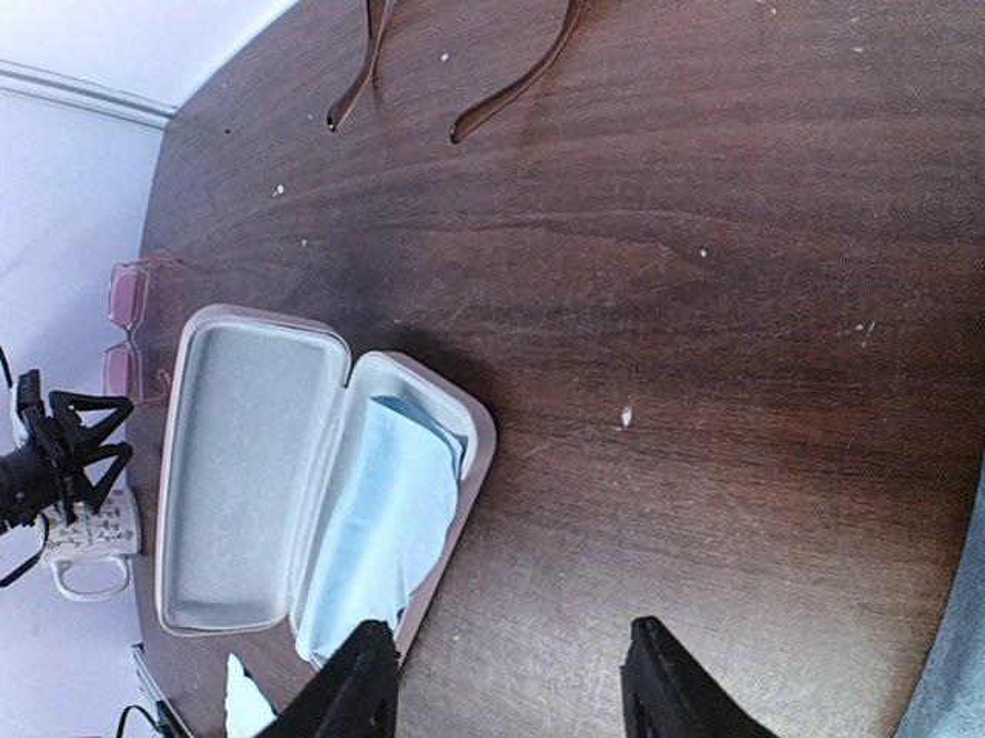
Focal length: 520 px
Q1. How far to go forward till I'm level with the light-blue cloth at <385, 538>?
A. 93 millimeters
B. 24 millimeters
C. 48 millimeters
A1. A.

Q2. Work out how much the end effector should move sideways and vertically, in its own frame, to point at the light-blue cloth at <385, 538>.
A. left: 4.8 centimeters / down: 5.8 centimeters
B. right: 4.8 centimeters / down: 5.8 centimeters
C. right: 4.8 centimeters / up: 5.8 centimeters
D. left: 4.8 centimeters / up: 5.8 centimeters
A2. A.

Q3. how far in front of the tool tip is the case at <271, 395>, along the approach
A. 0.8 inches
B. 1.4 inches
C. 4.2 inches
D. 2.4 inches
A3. C.

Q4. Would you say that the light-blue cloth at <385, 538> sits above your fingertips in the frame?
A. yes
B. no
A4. A.

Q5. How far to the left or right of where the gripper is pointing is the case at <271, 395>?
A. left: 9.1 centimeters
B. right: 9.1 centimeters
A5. A.

